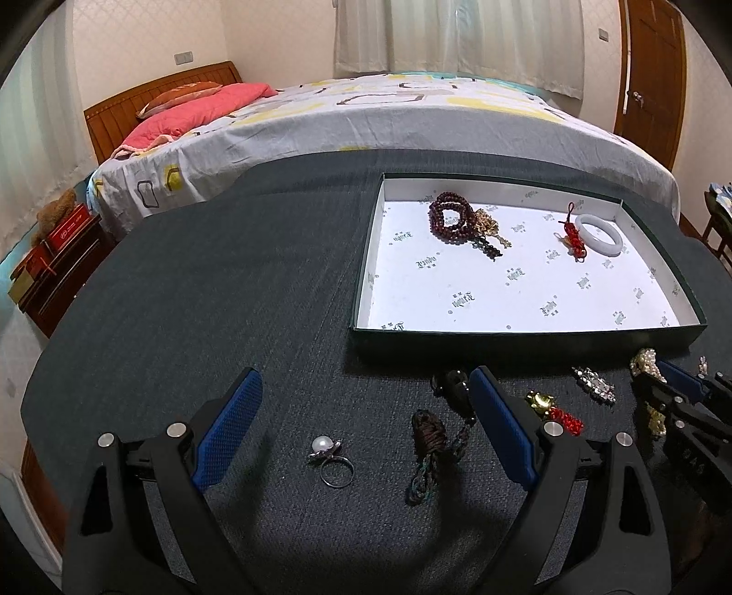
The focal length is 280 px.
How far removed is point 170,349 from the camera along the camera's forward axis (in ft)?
0.64

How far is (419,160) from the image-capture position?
431 mm

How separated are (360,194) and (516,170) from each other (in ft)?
0.93

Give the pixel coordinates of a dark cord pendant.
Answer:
[430,439]

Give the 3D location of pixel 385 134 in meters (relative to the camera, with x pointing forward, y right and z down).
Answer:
(0.494, 0.039, -0.319)

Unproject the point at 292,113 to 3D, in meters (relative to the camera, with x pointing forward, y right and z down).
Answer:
(0.552, -0.176, -0.432)

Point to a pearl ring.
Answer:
(330,460)

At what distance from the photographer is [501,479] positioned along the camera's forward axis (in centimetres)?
11.5

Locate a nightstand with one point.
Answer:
(60,270)

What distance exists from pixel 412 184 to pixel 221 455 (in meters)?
0.30

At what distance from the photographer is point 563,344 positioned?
0.454ft

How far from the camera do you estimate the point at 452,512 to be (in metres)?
0.11

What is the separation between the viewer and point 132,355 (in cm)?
19.0

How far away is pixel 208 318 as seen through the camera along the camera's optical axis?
0.21 m

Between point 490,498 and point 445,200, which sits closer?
point 490,498

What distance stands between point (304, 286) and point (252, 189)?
0.951 feet

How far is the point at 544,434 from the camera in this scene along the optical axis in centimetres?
6.4

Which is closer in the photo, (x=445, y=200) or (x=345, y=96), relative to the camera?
(x=445, y=200)

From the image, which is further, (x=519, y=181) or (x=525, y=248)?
(x=519, y=181)

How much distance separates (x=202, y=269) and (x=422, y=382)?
0.24m
